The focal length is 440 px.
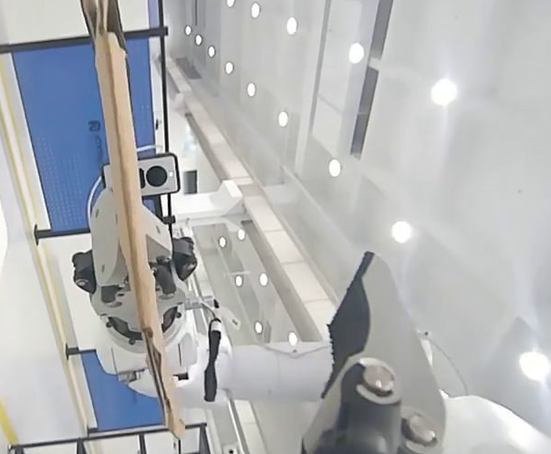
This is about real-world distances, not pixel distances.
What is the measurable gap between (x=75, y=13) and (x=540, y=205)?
13.577 ft

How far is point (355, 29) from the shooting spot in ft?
19.176

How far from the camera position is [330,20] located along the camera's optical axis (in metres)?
6.199

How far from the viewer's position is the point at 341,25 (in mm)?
6000

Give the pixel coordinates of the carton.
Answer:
(118, 112)

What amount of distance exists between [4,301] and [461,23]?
479.8 centimetres

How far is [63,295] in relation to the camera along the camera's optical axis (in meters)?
3.726

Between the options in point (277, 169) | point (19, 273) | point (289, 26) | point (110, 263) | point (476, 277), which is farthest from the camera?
point (277, 169)

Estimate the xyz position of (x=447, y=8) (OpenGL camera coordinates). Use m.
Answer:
(1.646, 2.138, -4.888)

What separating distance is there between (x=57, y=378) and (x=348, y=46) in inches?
203.89

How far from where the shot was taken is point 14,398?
2169 mm

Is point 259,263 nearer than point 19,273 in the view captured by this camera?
No

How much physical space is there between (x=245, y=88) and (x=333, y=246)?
333.9 cm

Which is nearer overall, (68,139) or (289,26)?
(68,139)

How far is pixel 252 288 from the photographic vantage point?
266.23 inches

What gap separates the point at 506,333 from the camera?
4.884m

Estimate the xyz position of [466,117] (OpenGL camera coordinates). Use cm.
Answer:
(181.0, 106.9, -493.9)

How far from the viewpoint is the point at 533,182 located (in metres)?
4.526
